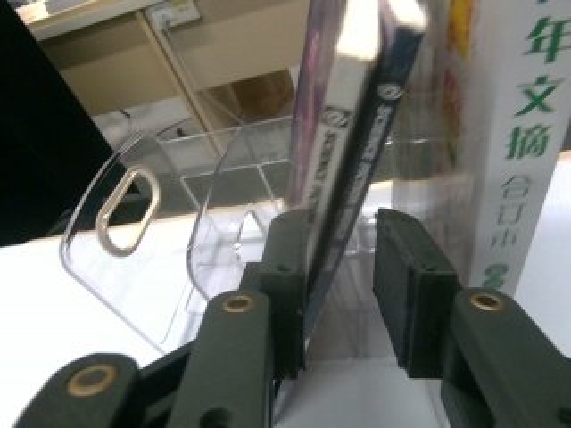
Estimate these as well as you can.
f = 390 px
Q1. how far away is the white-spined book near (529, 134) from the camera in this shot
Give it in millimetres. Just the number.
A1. 83

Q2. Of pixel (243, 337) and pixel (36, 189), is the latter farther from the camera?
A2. yes

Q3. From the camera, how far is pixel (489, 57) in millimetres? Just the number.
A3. 80

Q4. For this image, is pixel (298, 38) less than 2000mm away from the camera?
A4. yes

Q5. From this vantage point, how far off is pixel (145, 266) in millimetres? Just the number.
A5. 428

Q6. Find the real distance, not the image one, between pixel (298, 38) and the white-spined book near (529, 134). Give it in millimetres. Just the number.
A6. 1407

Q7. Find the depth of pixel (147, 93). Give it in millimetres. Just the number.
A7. 1597

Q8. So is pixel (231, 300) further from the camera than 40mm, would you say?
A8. yes

